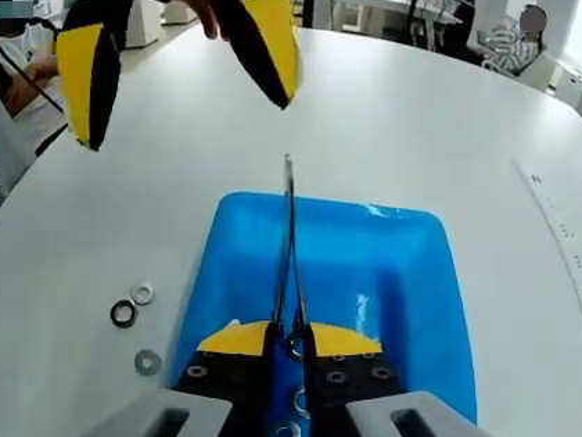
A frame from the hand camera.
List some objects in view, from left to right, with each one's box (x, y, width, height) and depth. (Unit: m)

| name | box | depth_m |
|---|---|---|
| metal ring washer | [129, 282, 26, 25] | 0.159 |
| metal ring washer | [134, 348, 28, 28] | 0.129 |

